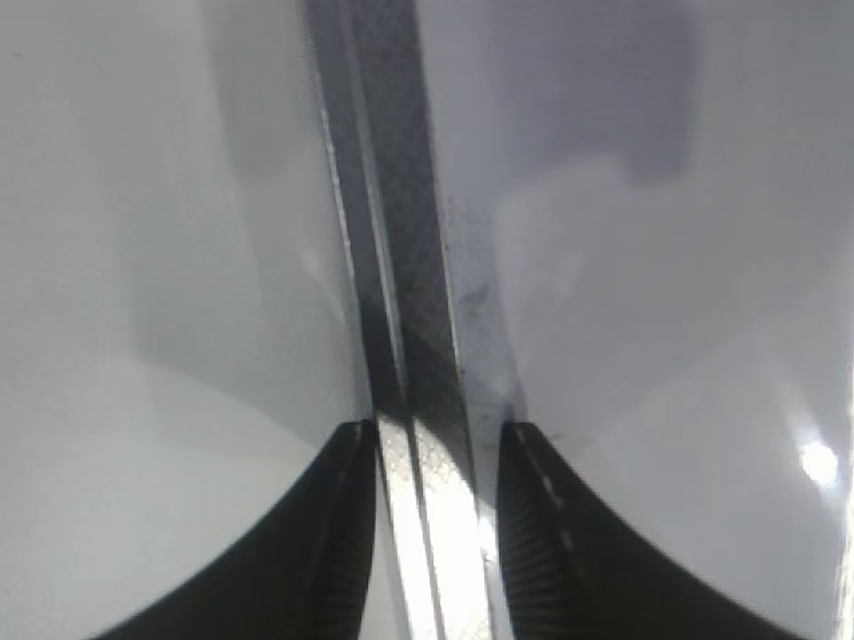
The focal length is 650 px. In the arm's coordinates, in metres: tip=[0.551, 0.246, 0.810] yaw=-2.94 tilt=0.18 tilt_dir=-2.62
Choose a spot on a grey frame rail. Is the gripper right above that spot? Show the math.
Grey frame rail: pixel (420, 400)
Spot straight below the gripper: (435, 457)
Offset right in the picture ≈ -0.002 m
Offset up in the picture ≈ 0.012 m
Picture right, in the arm's axes = (cos(yaw), sin(yaw)) = (cos(-2.94), sin(-2.94)) = (-0.980, -0.200)
Picture up, in the arm's axes = (-sin(yaw), cos(yaw)) = (0.200, -0.980)
Move = offset right × picture right + offset up × picture up = -0.002 × (-0.980, -0.200) + 0.012 × (0.200, -0.980) = (0.004, -0.011) m
Goal = tip + move = (0.551, 0.246) + (0.004, -0.011) = (0.555, 0.235) m
Distance to move = √(0.004² + (-0.011)²) = 0.012 m
Lined up (within 0.02 m)? 0.012 < 0.02, so yes
